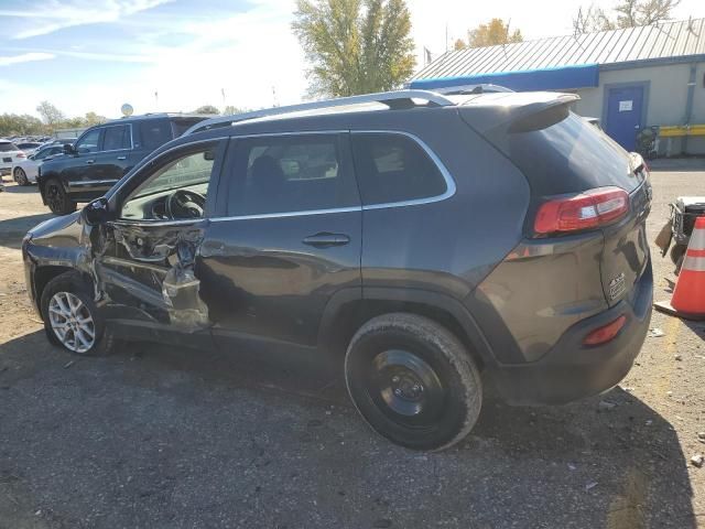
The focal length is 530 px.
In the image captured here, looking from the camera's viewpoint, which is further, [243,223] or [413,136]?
[243,223]

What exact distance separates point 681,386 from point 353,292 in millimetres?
2208

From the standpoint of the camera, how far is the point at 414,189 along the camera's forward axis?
266 cm

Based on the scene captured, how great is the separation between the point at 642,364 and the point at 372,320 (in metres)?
2.09

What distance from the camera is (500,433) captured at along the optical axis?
299 centimetres

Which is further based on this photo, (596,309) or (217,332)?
(217,332)

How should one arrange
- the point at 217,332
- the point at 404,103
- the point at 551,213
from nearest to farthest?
the point at 551,213 → the point at 404,103 → the point at 217,332

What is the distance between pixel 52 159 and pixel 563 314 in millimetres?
11890

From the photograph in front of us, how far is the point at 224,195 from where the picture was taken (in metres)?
3.29

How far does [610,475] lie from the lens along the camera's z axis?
2596 millimetres

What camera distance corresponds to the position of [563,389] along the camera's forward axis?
2520 mm

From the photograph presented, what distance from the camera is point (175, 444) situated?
310 cm

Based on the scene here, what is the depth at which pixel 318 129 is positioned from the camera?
117 inches

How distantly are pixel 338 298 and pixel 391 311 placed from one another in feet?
0.96

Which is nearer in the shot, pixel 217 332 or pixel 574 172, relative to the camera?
pixel 574 172

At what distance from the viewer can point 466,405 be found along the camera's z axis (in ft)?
8.75

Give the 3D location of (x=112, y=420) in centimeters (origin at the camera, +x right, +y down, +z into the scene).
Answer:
(-153, 100, 339)

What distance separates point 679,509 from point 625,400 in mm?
959

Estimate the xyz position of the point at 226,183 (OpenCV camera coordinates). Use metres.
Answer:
(-0.78, -0.50, 3.29)

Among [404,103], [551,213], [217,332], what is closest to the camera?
[551,213]

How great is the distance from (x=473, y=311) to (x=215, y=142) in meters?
1.94

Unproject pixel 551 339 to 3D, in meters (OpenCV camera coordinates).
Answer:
(0.91, 0.35, 2.44)

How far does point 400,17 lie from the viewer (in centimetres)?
3691
